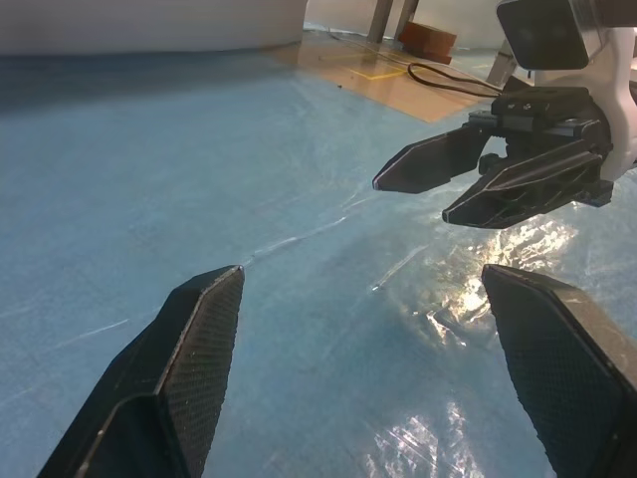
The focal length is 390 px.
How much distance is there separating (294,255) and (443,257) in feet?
0.36

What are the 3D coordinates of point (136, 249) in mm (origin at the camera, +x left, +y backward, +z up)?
(108, -230, -4)

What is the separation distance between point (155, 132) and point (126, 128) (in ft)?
0.08

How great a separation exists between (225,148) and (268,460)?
27.4 cm

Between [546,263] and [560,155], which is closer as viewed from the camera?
[560,155]

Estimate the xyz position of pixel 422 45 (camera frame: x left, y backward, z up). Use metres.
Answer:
(-0.233, -0.883, 0.450)

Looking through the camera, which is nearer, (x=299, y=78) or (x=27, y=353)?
(x=27, y=353)

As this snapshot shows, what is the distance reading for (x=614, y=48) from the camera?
18.8cm

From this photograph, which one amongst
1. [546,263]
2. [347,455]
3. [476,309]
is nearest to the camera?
[347,455]

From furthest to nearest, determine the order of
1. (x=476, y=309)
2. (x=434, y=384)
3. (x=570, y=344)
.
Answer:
(x=476, y=309) > (x=434, y=384) > (x=570, y=344)

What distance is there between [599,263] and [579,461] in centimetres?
31.8

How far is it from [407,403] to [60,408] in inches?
5.82

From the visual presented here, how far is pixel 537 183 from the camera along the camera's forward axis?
16.8 cm

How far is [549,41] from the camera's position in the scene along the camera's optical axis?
18.3 centimetres

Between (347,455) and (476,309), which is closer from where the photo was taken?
(347,455)

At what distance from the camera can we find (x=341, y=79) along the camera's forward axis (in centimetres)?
62.7

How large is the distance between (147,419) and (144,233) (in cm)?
20.2

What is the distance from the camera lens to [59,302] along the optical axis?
0.623ft

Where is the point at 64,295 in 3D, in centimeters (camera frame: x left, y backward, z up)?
(12.8, -19.4, -2.6)

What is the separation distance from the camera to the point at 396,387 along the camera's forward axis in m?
0.19

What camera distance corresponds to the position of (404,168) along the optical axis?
0.723ft

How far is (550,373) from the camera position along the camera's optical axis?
75 millimetres

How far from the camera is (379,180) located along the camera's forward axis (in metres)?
0.23
